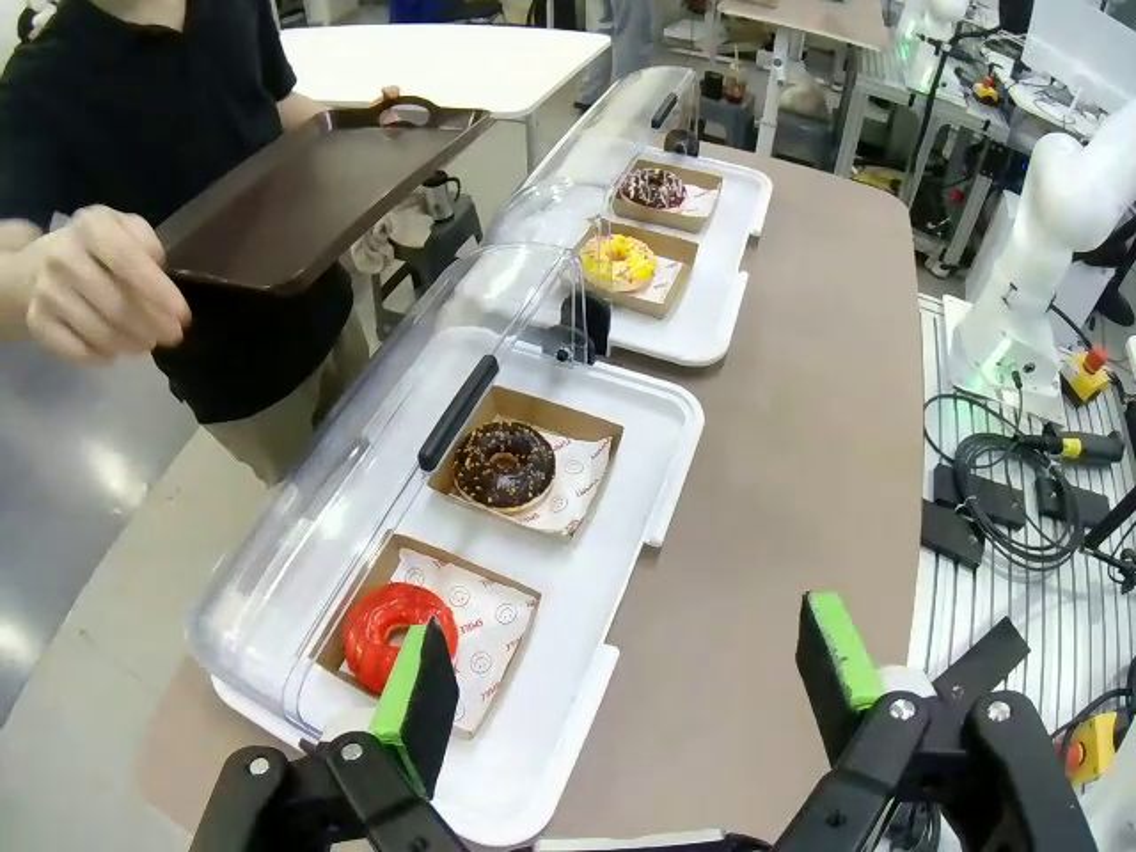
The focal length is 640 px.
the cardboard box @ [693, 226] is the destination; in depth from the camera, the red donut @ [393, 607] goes farther
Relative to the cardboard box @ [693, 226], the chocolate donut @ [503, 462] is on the left in the image.
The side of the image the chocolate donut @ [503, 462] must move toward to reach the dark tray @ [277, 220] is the left.
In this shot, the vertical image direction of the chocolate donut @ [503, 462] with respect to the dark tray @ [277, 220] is down.
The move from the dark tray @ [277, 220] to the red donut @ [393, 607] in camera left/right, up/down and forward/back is 16.1 cm to the right, 35.7 cm down and 11.1 cm back.
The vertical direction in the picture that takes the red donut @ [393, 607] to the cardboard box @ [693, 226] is up.
